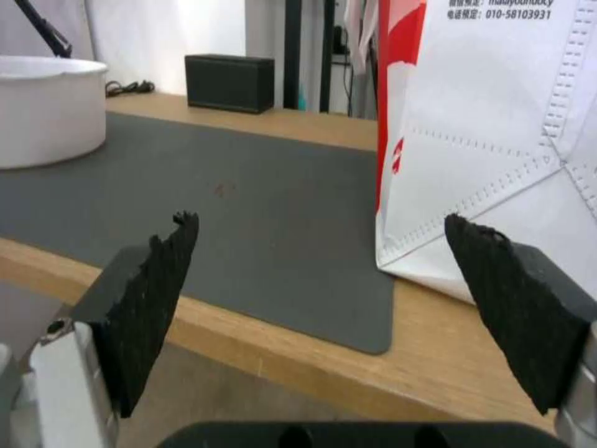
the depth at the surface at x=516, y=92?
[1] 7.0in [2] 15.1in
[1] 7.0in
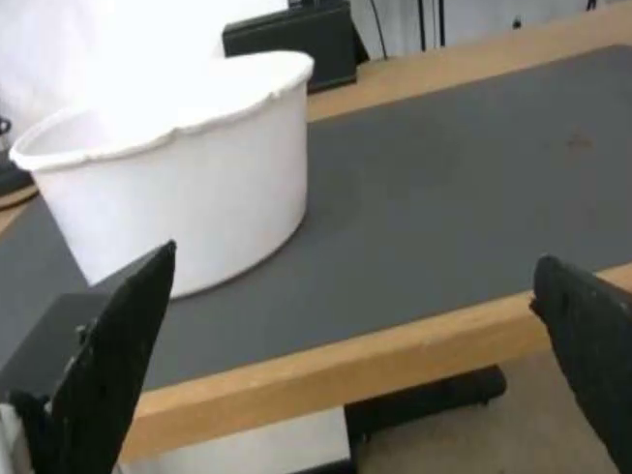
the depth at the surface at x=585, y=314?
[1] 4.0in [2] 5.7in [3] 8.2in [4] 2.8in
[1] 4.0in
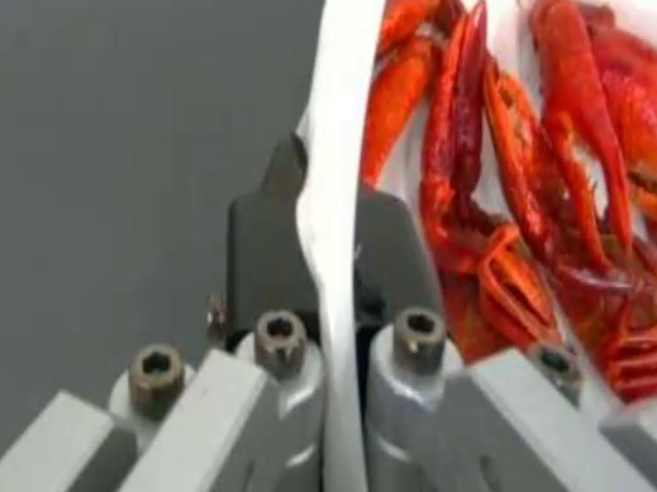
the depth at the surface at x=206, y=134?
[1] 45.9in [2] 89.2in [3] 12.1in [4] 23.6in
[3] 12.1in
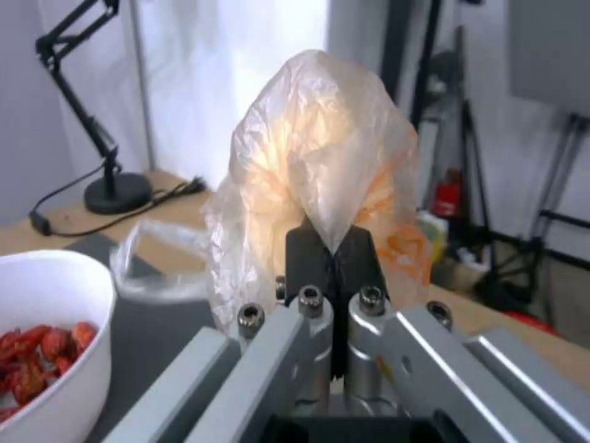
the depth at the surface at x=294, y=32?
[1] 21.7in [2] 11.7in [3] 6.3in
[1] 21.7in
